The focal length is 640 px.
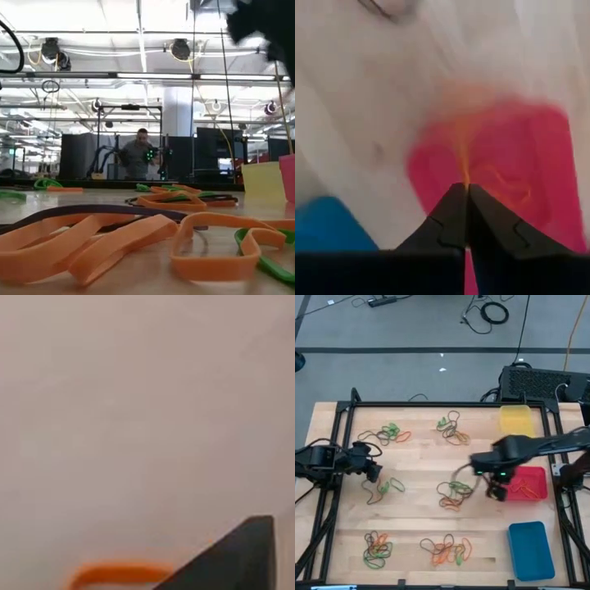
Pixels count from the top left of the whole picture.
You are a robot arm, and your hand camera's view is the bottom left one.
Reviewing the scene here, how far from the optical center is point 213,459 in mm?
175

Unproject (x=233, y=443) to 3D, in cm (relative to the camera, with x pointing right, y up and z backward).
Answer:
(2.4, 0.0, -17.7)

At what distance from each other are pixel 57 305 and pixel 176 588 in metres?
0.12

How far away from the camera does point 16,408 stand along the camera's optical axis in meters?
0.17

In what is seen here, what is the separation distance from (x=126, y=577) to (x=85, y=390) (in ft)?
0.16

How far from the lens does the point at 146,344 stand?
18.1 centimetres

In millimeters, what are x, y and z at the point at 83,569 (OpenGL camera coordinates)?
(-15, -31, -165)

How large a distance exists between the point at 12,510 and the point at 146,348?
5.4cm

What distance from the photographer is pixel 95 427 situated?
0.17 m

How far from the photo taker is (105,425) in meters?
0.17

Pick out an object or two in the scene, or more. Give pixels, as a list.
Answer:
- orange band (111, 575)

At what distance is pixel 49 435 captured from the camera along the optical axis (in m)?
0.17

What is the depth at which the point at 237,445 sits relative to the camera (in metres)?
0.18

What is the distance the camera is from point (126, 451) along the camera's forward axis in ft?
0.57
